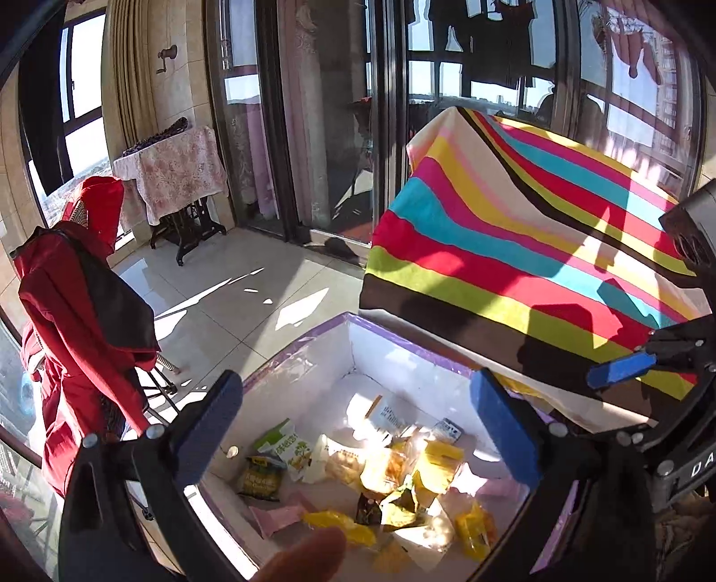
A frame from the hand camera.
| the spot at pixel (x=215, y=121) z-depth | 1.28 m. |
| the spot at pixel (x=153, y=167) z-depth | 1.00 m. |
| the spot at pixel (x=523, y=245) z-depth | 0.36 m. |
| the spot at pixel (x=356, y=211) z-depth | 1.42 m. |
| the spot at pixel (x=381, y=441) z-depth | 0.29 m. |
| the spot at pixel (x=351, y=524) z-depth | 0.21 m. |
